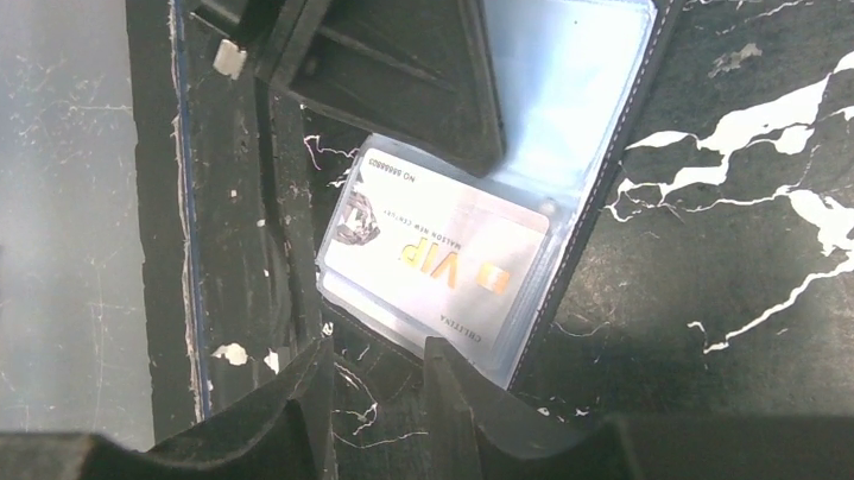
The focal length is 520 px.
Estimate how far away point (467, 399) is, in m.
0.10
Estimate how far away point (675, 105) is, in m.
0.16
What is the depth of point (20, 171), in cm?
47.6
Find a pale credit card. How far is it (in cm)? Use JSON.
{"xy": [434, 241], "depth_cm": 20.1}
